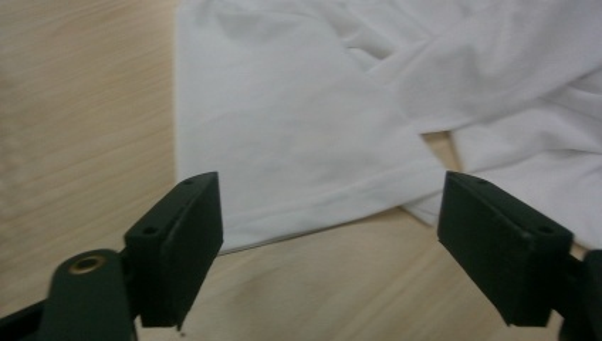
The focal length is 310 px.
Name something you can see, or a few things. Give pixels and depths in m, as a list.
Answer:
- sleeve hem (297,228): 0.146 m

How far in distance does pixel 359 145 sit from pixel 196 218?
0.324ft

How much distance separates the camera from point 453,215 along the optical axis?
9.1 centimetres

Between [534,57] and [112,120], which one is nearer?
[534,57]

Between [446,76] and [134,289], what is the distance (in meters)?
0.17

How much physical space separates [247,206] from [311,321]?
0.06 metres

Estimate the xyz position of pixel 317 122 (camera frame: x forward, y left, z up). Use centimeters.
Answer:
(17.1, -0.9, 2.6)

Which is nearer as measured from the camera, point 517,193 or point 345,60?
point 517,193

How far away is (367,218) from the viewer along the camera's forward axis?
0.15 m

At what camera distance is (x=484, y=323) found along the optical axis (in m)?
0.13

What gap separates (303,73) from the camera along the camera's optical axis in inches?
7.73

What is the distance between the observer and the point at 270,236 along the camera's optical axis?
144 mm

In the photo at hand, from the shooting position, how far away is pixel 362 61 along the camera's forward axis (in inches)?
8.03

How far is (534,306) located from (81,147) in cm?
20.4

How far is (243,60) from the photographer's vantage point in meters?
0.21

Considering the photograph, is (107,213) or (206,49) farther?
(206,49)

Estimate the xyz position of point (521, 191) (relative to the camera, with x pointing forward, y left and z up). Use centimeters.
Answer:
(15.4, -11.1, -1.0)

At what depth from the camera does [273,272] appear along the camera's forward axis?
0.14 meters
